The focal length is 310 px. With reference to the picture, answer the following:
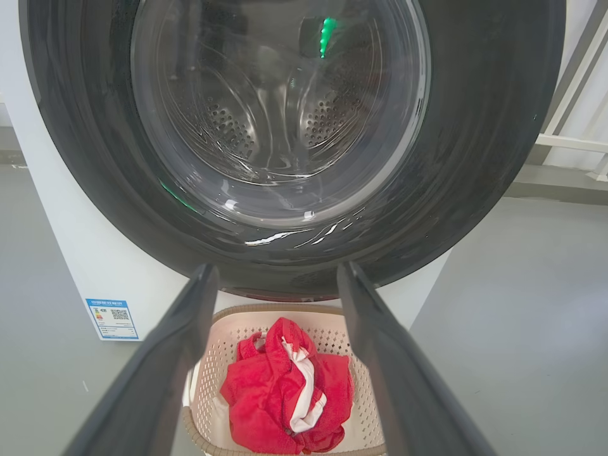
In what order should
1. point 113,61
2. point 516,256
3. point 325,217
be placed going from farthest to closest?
point 516,256 → point 325,217 → point 113,61

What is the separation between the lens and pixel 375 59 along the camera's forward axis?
0.382 m

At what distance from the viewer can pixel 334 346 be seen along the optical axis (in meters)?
0.583

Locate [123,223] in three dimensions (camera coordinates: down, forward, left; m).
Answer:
(-0.006, 0.395, 0.241)

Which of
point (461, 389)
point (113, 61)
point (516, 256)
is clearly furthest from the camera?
point (516, 256)

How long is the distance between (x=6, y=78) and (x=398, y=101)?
0.458 m

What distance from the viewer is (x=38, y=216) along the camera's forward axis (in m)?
0.913

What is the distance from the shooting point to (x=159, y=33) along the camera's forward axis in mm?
339

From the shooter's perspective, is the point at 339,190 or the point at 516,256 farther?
the point at 516,256

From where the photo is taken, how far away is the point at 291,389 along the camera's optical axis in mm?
450

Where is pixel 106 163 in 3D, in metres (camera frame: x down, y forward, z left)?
(-0.078, 0.357, 0.239)

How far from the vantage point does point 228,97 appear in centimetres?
40.6

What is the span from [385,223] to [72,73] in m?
0.405

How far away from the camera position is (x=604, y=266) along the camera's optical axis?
111.1 cm

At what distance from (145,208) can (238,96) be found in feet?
0.626

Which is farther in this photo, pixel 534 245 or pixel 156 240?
pixel 534 245

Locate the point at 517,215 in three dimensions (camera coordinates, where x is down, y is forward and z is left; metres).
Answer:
(-0.051, 1.375, -0.912)

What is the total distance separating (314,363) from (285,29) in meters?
0.476

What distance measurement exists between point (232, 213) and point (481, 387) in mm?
622

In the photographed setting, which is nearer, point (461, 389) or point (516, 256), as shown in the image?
point (461, 389)

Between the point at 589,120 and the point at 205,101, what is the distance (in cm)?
185.5

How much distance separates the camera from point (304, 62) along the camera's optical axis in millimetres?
388

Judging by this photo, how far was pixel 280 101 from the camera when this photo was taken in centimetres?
41.3
